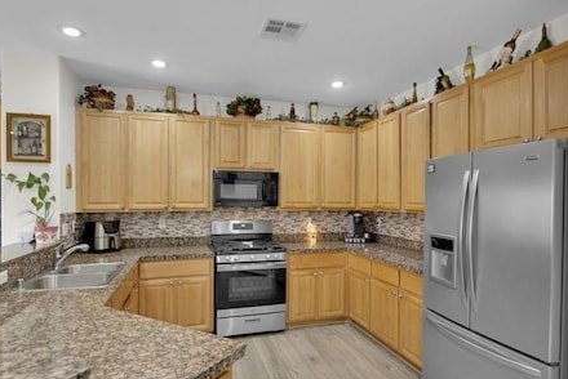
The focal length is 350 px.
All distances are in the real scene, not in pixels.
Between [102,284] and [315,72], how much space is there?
2.49 metres

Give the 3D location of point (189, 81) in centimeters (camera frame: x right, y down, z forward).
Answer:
(-95, -108, 352)

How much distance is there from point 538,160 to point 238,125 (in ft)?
9.15

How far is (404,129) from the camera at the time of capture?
329cm

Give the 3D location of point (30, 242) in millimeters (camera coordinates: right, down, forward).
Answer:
(-2005, 428, 2712)

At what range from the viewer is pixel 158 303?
318 cm

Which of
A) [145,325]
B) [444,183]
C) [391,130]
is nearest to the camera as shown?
[145,325]

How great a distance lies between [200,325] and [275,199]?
153cm

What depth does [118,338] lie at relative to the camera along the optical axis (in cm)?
123

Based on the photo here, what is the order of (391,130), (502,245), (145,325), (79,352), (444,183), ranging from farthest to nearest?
1. (391,130)
2. (444,183)
3. (502,245)
4. (145,325)
5. (79,352)

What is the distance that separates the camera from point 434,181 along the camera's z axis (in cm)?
234

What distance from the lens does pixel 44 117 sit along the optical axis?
2873 millimetres

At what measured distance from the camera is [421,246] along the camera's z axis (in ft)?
11.3

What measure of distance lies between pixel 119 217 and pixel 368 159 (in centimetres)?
278

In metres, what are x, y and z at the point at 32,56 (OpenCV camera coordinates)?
(-2.06, -1.09, 2.88)

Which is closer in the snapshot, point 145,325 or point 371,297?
point 145,325

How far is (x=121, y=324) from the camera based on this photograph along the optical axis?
138 cm

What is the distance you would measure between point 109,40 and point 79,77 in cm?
103

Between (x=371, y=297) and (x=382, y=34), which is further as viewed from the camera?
(x=371, y=297)

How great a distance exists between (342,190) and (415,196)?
1.16m

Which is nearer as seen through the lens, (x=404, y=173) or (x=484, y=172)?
(x=484, y=172)

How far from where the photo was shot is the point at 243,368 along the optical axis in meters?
2.81

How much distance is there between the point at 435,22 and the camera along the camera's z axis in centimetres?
235
